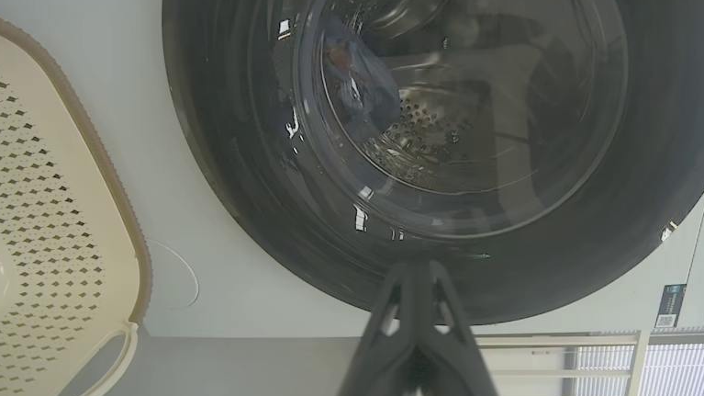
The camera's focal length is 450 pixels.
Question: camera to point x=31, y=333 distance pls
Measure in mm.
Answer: I'd say 469 mm.

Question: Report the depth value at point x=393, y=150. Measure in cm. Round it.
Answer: I'd estimate 47 cm.

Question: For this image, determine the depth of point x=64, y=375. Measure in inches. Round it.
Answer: It's roughly 16 in from the lens.

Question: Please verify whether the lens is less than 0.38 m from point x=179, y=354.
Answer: No.

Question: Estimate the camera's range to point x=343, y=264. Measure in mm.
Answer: About 481 mm from the camera.

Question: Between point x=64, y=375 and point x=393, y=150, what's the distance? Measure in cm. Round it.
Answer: They're about 36 cm apart.

